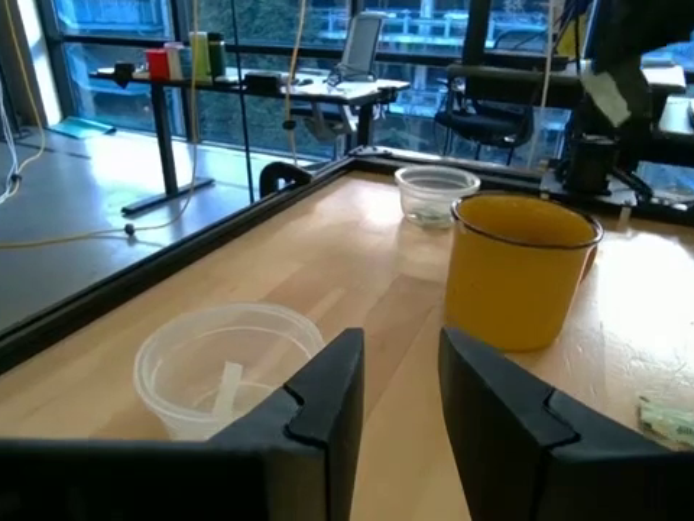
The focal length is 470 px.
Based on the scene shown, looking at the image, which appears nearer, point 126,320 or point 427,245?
point 126,320

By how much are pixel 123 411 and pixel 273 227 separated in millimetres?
304

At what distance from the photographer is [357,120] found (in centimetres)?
257.4

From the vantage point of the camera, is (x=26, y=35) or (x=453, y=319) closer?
(x=453, y=319)

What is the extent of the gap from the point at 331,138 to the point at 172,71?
89.7 centimetres

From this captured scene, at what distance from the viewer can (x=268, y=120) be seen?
3349mm

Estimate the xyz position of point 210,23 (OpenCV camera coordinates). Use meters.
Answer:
(-1.001, -1.732, 3.423)

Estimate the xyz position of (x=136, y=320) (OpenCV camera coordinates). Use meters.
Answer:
(-0.172, 0.049, 0.382)

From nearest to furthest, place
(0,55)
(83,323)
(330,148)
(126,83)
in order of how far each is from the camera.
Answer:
1. (83,323)
2. (126,83)
3. (330,148)
4. (0,55)

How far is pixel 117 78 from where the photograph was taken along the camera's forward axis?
235.0 centimetres

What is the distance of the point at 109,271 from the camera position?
7.136ft

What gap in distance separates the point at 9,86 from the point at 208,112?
172.5cm

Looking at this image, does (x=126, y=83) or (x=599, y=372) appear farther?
(x=126, y=83)

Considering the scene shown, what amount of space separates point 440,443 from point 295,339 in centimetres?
11.1

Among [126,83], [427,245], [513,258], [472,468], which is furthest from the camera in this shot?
[126,83]

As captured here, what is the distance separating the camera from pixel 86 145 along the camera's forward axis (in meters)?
4.026

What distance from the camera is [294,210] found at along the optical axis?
0.618 metres

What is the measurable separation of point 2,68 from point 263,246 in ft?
14.799

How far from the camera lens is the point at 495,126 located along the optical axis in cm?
262.1

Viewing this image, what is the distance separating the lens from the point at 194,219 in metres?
2.758

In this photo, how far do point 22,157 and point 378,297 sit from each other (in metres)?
4.157

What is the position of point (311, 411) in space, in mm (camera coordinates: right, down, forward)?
(-5, 21, 65)

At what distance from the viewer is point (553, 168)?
758 millimetres
